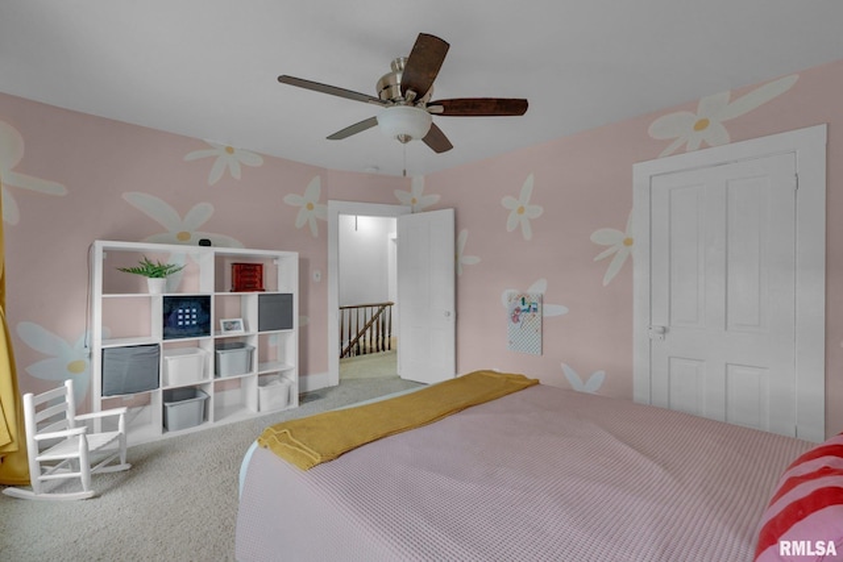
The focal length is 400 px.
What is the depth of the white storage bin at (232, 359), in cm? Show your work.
Edges: (214, 358), (253, 358)
Actual size ≈ 31.9 cm
Apparent size = 253 − 214 = 39 px
Distance = focal length × actual size ÷ apparent size = 400 × 31.9 ÷ 39 = 327.2 cm
